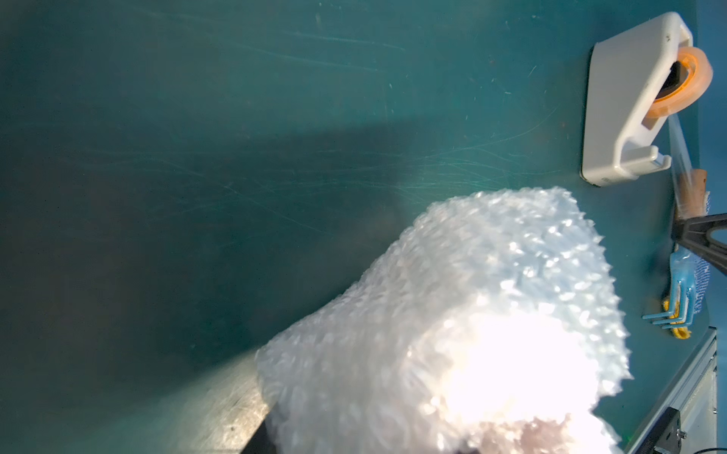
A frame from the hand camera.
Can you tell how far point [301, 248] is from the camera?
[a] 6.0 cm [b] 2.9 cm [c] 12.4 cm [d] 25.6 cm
[c] 12.4 cm
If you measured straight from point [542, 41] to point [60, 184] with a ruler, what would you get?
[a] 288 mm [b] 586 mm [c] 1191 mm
[a] 288 mm
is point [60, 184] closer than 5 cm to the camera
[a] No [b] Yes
[a] No
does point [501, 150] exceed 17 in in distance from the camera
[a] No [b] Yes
[a] No
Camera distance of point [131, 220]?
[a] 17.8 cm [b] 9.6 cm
[b] 9.6 cm
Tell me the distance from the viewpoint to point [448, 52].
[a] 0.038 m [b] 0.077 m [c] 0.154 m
[c] 0.154 m
